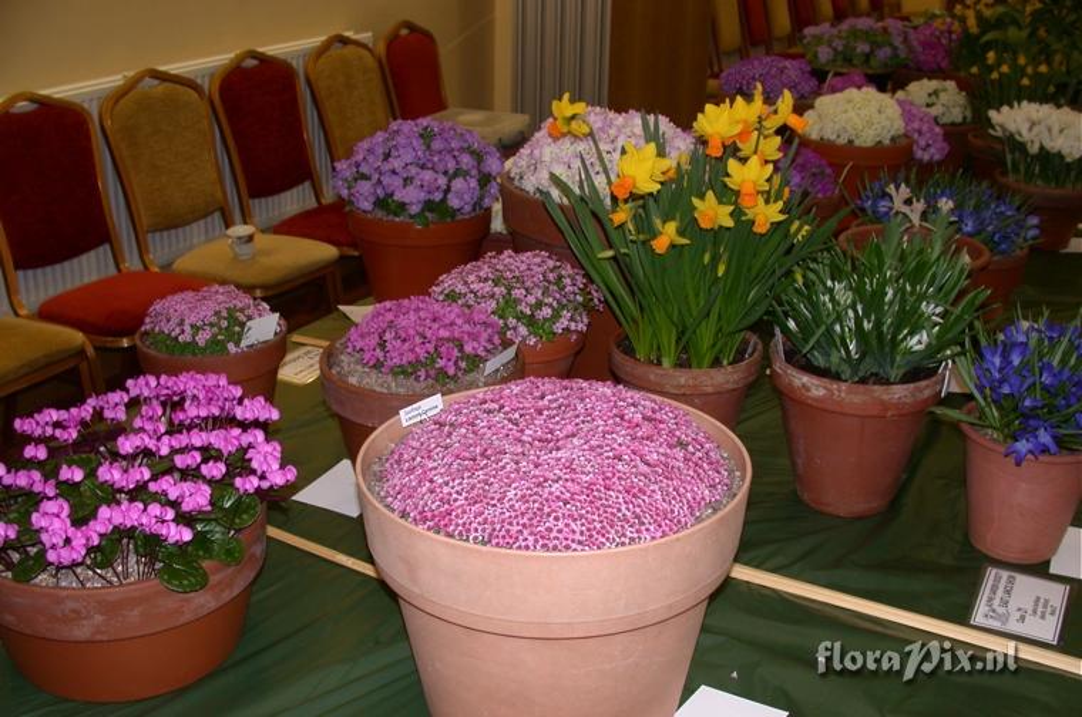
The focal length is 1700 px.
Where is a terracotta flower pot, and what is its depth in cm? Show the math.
Pixel: (375, 403)
Opposite edges: (331, 409), (521, 376)
Apparent size = √((521 − 331)² + (409 − 376)²) = 193 px
Real size ≈ 18.8 cm
Depth = focal length × real size / apparent size = 1700 × 18.8 / 193 = 165.6 cm
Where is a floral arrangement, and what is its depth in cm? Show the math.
Pixel: (557, 470)
Opposite edges: (383, 470), (728, 467)
Apparent size = √((728 − 383)² + (470 − 467)²) = 345 px
Real size ≈ 26.6 cm
Depth = focal length × real size / apparent size = 1700 × 26.6 / 345 = 131.1 cm
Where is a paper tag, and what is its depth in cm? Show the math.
Pixel: (1021, 605)
Opposite edges: (977, 595), (1062, 613)
Apparent size = √((1062 − 977)² + (613 − 595)²) = 87 px
Real size ≈ 8.2 cm
Depth = focal length × real size / apparent size = 1700 × 8.2 / 87 = 160.2 cm
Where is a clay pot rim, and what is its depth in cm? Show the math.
Pixel: (567, 555)
Opposite edges: (362, 501), (749, 490)
Apparent size = √((749 − 362)² + (501 − 490)²) = 387 px
Real size ≈ 29.6 cm
Depth = focal length × real size / apparent size = 1700 × 29.6 / 387 = 130.0 cm
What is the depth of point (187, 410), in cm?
148.2
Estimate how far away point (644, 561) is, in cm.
123.8
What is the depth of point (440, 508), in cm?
128.1
